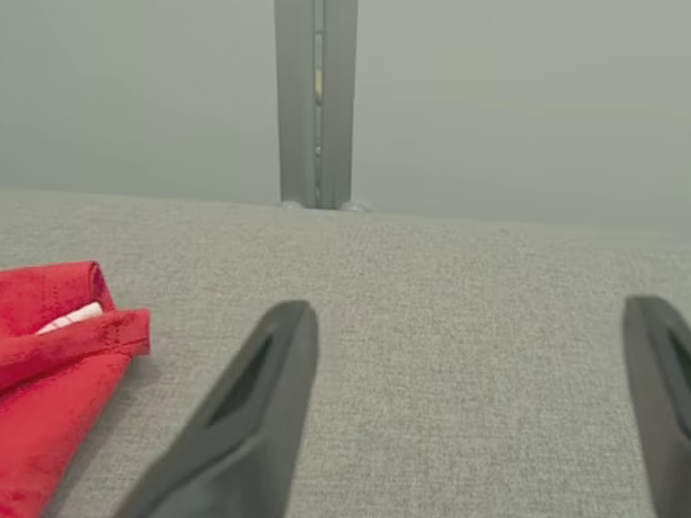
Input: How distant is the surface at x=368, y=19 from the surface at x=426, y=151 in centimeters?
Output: 14.5 cm
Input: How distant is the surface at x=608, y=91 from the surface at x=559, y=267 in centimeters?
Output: 37.4 cm
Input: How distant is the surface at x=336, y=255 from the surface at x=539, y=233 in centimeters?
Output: 14.0 cm
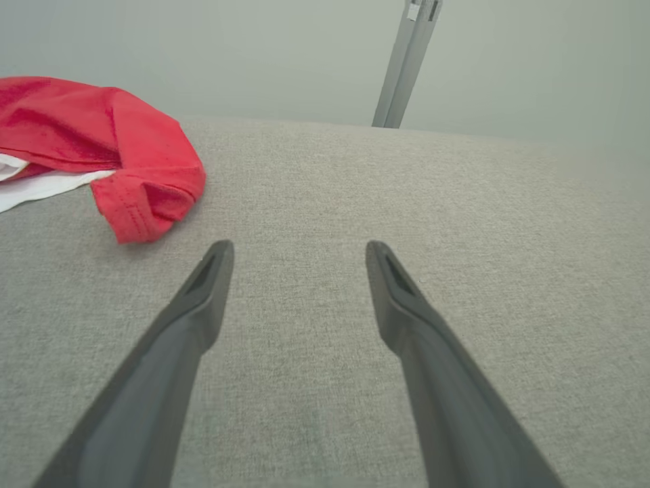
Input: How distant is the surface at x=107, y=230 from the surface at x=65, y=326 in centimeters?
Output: 7.3 cm
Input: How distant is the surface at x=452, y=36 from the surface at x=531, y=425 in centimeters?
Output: 72.9 cm
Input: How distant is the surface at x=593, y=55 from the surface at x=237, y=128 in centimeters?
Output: 86.5 cm
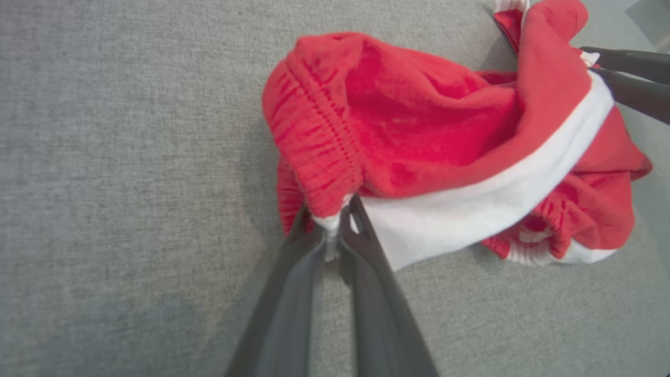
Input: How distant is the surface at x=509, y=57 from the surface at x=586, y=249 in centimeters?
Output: 13.6 cm
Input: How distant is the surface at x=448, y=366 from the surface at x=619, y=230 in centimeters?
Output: 13.0 cm
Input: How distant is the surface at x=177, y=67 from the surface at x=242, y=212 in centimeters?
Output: 6.2 cm
